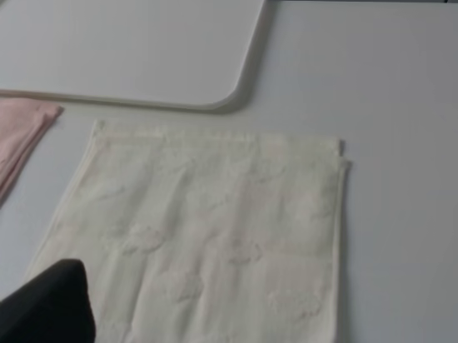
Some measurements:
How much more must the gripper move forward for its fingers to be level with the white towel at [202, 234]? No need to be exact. 25 centimeters
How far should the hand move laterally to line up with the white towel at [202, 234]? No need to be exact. 5 centimeters to the left
